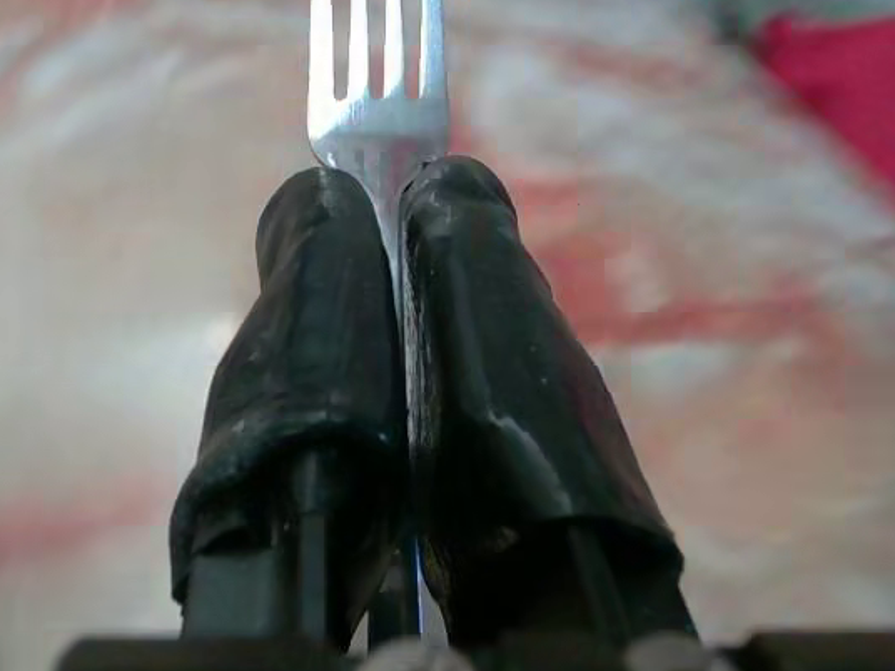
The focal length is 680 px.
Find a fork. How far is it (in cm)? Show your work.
Position in the image: (381, 139)
Opposite edges: (308, 101), (446, 101)
Apparent span = 446 - 308 = 138 px
Real span ≈ 2.3 cm
Depth = focal length × real span / apparent span = 680 × 2.3 / 138 = 11.3 cm
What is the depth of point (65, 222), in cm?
21.2
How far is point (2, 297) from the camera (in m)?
0.190
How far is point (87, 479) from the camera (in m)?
0.157
